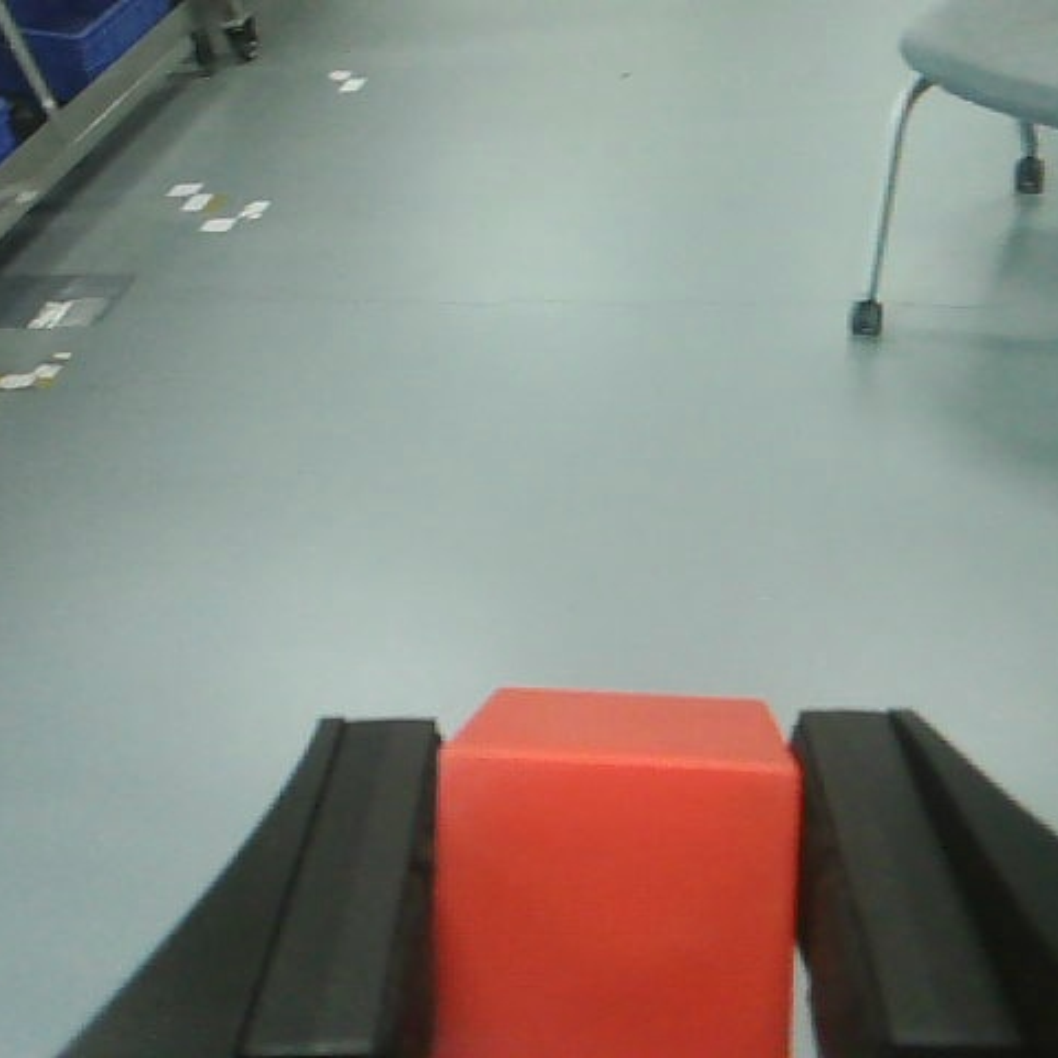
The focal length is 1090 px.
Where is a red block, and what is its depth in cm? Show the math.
Location: (618, 836)
Endpoints: (437, 873), (794, 873)
Span in pixels = 794 - 437 = 357 px
Real span ≈ 2.8 cm
Distance = focal length * real span / span in pixels = 1090 * 2.8 / 357 = 8.5 cm
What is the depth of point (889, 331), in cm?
167.6
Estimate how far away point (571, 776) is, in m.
0.088
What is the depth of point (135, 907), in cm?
111.7
